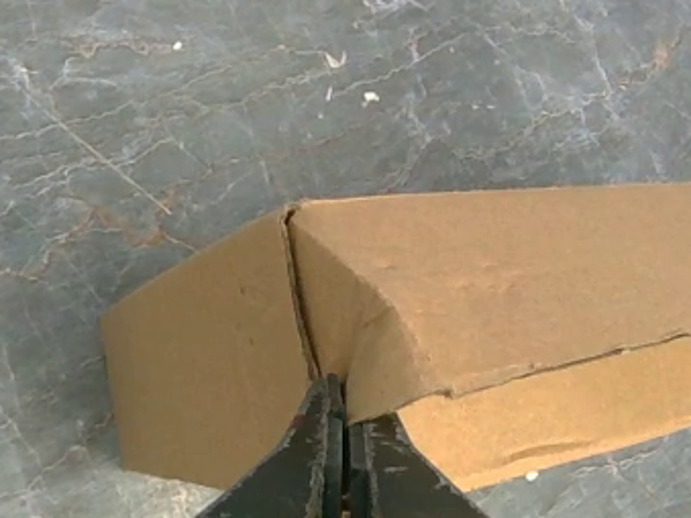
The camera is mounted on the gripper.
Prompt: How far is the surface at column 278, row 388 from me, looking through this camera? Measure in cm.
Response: 16.8 centimeters

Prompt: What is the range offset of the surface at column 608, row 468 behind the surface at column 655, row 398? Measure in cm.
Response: 22.2 centimeters

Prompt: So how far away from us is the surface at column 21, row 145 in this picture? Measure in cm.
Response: 31.5 centimeters

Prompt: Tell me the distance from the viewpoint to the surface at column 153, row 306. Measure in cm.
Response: 24.4 centimeters

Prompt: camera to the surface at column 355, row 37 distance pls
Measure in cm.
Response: 40.4 centimeters

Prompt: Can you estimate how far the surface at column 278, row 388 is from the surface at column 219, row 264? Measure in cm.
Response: 3.8 centimeters

